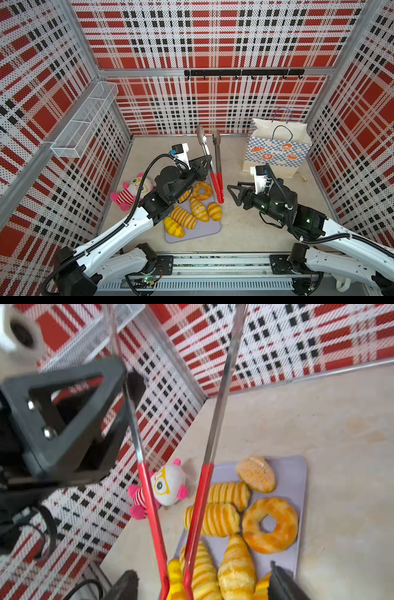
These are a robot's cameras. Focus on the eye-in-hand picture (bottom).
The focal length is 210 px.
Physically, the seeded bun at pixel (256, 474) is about 8.9 cm in length.
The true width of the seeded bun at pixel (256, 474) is 6.1 cm.
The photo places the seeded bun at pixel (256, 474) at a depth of 43.0 cm.
